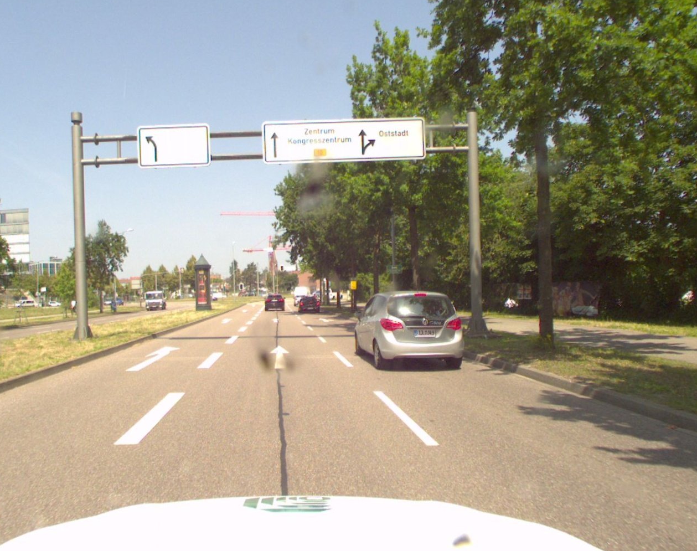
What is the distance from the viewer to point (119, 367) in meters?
10.9

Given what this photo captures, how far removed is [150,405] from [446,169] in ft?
51.6

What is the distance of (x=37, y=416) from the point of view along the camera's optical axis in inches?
252

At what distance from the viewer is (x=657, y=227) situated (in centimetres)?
2528

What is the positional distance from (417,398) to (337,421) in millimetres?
1784

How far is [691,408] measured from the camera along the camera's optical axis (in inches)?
264

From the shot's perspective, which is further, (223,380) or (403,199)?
(403,199)

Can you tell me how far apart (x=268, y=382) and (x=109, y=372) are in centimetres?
364

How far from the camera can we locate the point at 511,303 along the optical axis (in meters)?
32.2

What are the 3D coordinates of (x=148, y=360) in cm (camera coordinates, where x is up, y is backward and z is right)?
(-200, -1219, -479)

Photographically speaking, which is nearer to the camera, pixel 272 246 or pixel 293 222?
pixel 293 222

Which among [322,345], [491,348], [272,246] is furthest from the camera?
[272,246]

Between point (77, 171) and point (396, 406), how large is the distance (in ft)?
43.6

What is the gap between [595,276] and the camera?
26.6m

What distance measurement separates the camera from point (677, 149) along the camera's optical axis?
20.8 m

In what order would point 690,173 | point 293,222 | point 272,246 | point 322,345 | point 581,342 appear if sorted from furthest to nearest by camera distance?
1. point 272,246
2. point 293,222
3. point 690,173
4. point 322,345
5. point 581,342

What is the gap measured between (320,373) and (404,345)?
167 cm

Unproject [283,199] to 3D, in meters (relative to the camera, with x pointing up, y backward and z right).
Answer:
(5.57, -39.90, -5.11)

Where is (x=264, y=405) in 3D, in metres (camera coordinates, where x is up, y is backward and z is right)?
(-1.77, -7.26, -1.19)

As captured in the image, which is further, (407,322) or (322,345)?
(322,345)

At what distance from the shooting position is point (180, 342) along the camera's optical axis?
56.6 ft

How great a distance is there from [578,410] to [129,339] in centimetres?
1320

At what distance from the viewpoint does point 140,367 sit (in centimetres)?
1108
